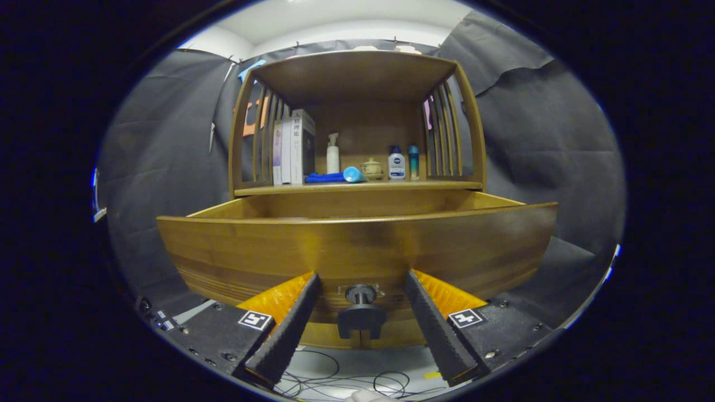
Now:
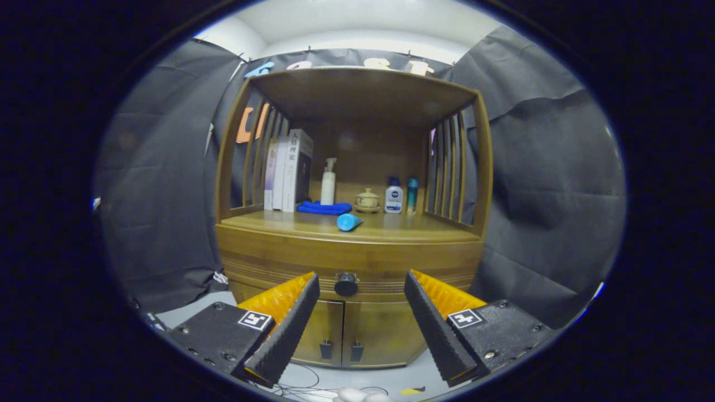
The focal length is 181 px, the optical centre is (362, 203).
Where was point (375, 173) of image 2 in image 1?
[376, 144]
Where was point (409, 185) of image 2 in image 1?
[409, 152]
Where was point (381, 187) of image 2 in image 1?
[383, 155]
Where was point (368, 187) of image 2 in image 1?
[371, 156]
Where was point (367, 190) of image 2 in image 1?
[370, 159]
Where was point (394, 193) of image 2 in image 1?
[396, 160]
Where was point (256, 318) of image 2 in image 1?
on the gripper
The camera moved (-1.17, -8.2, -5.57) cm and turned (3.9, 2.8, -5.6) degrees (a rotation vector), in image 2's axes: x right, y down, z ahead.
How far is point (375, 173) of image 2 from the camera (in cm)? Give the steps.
In image 1: (376, 144)
Lens distortion: too large to triangulate
Depth ~ 70.3 cm
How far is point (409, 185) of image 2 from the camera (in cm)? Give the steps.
In image 1: (409, 152)
Lens distortion: too large to triangulate
Depth ~ 68.6 cm
